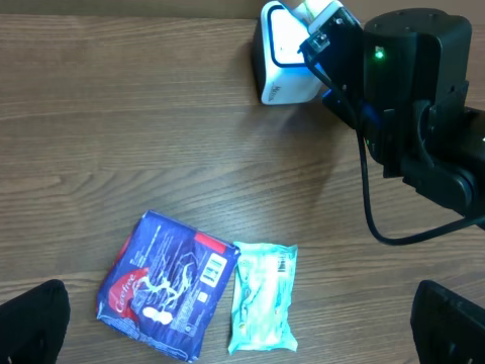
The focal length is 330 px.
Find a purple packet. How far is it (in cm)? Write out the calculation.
Pixel: (165, 283)
Endpoints: (141, 341), (188, 228)
Size in the image = √((188 - 141)² + (341 - 228)²) = 122 px
Actual size ≈ 12.3 cm
Distance = focal length · actual size / size in the image = 330 · 12.3 / 122 = 33.3 cm
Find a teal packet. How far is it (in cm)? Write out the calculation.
Pixel: (266, 268)
Endpoints: (233, 298), (290, 298)
Size in the image = 290 - 233 = 57 px
Actual size ≈ 6.8 cm
Distance = focal length · actual size / size in the image = 330 · 6.8 / 57 = 39.4 cm
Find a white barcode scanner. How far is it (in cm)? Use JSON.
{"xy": [288, 85], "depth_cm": 46.2}
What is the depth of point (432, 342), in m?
0.081
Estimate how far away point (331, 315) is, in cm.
42.4
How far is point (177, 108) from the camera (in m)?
0.473
